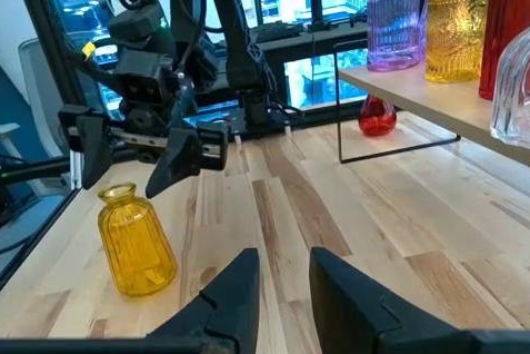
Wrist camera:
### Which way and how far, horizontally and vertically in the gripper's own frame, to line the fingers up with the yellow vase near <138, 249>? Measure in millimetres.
left by 120, down by 112

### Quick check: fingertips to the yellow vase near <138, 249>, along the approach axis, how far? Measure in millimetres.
217

